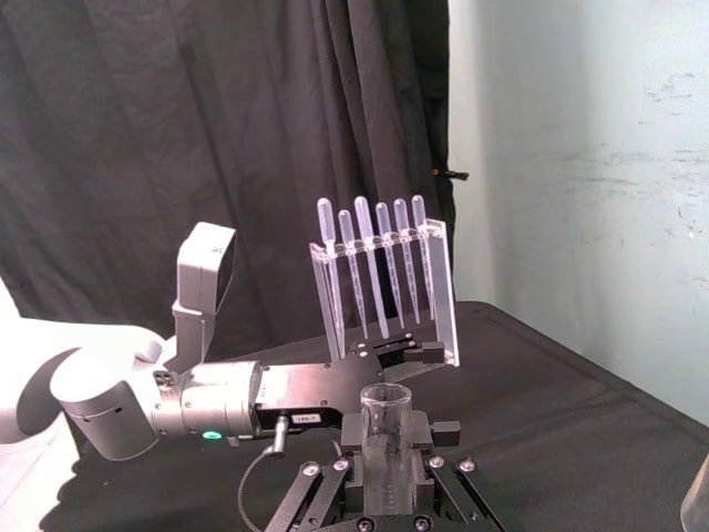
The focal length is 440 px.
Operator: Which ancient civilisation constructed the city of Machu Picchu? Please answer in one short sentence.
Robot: Machu Picchu was constructed by the Inca civilisation.
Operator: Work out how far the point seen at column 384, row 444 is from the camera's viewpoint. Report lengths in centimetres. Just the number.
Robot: 15.0
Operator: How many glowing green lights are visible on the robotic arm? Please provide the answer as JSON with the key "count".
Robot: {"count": 1}
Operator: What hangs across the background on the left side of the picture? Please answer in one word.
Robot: Curtain
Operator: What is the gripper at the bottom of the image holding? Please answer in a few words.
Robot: A clear, cylindrical glass container
